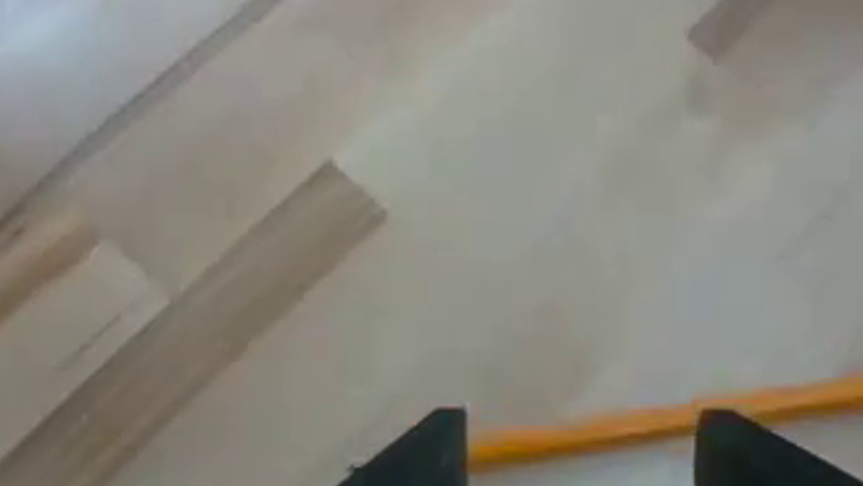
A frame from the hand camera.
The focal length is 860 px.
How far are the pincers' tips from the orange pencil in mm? The fingertips are 97 millimetres from the orange pencil.
